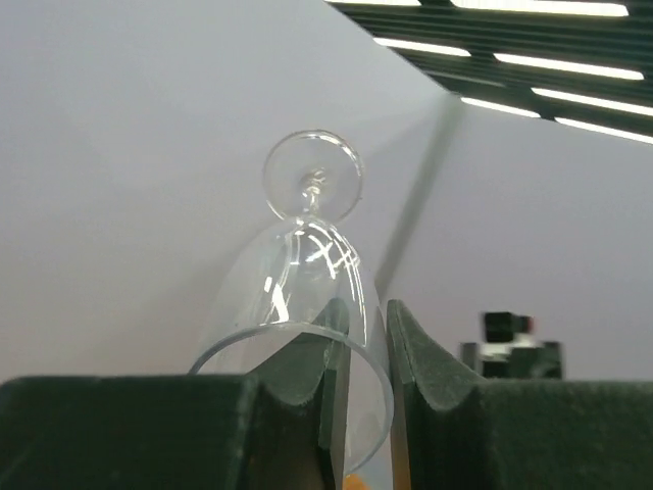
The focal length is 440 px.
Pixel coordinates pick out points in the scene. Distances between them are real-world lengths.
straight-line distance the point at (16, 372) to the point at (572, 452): 823 millimeters
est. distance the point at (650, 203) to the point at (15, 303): 1029 millimeters
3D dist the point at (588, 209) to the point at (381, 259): 475 millimeters
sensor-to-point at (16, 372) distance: 684 millimeters
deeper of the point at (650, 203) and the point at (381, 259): the point at (381, 259)
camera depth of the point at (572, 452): 29 millimeters
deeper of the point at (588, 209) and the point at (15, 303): the point at (588, 209)
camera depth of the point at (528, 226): 899 millimeters
